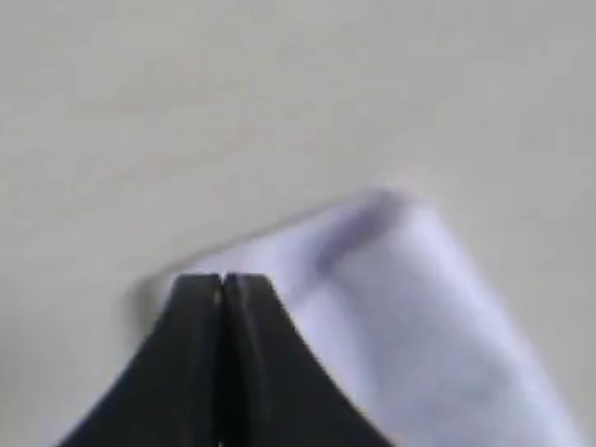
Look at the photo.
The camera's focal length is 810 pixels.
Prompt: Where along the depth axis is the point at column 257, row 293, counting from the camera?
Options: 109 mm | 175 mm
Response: 109 mm

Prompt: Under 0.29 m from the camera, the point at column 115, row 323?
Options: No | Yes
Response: Yes

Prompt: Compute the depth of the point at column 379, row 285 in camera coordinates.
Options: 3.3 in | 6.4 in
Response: 6.4 in

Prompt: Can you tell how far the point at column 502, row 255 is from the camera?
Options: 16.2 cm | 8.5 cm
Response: 16.2 cm

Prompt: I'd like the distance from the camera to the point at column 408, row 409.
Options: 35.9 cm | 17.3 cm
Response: 17.3 cm

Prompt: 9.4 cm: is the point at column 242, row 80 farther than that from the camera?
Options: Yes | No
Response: Yes

